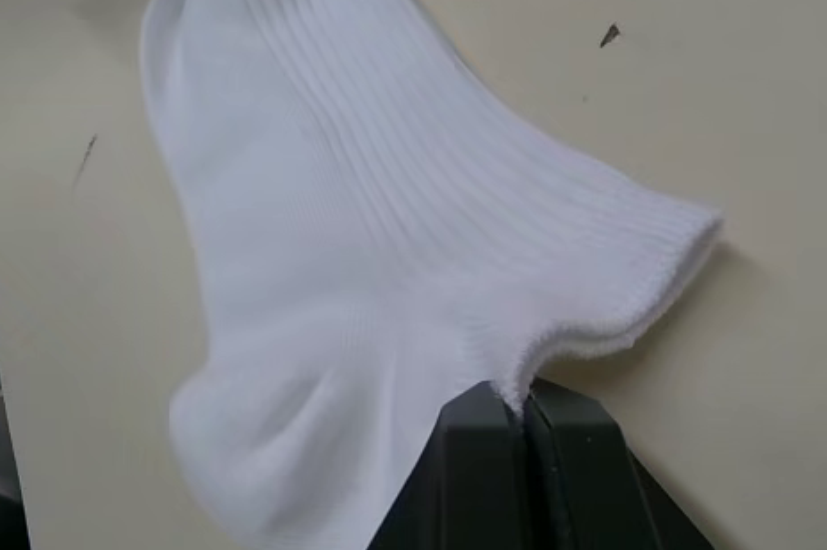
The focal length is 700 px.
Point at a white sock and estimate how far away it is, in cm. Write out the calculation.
Location: (405, 248)
Edge pixels: (175, 438), (471, 75)
Apparent size = √((471 − 175)² + (438 − 75)²) = 468 px
Real size ≈ 9.9 cm
Distance from the camera = focal length × real size ÷ apparent size = 700 × 9.9 ÷ 468 = 14.8 cm
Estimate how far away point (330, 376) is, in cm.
12.2
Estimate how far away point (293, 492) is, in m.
0.114
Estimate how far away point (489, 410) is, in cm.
8.1
